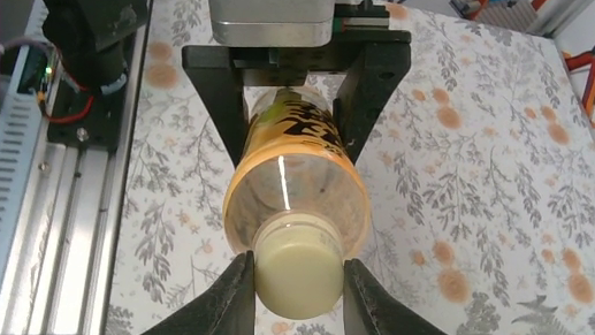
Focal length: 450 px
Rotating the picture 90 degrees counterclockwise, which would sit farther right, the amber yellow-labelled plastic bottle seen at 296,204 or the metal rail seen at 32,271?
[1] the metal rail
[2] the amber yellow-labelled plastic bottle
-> 1
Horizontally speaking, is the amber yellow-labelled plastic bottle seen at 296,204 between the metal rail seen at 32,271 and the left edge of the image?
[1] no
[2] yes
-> 1
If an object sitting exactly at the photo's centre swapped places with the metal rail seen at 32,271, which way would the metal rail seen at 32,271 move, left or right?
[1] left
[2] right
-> 2
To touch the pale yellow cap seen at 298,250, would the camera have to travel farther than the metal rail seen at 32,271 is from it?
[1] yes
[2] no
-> 2
